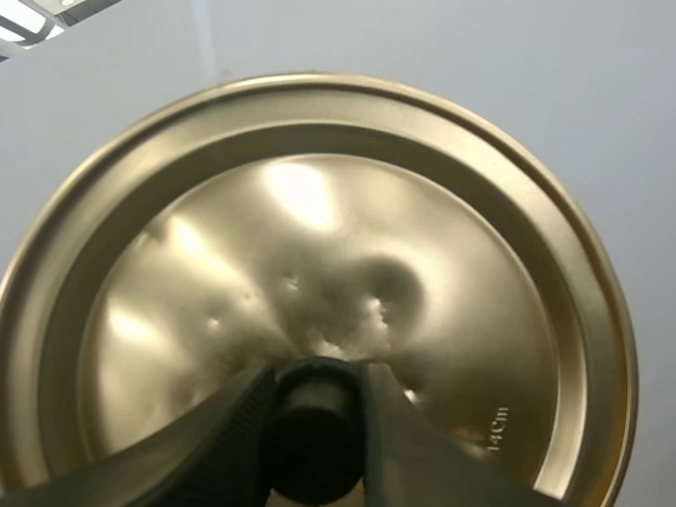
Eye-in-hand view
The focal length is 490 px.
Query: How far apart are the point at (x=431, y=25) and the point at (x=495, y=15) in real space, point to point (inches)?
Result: My estimate is 1.9 inches.
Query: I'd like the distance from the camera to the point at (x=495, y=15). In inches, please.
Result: It's roughly 14.3 inches from the lens.
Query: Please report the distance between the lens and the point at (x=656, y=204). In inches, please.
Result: About 14.6 inches.
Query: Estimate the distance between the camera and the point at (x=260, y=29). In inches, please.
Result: Looks like 14.9 inches.
